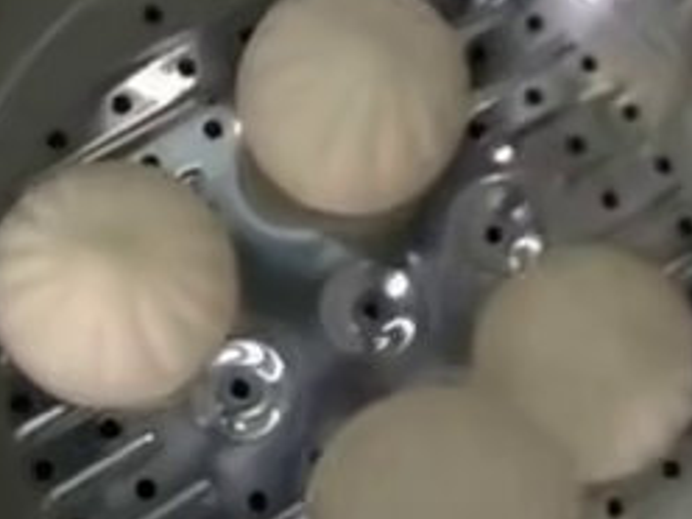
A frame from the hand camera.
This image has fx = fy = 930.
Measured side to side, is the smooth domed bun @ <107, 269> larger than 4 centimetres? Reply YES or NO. YES
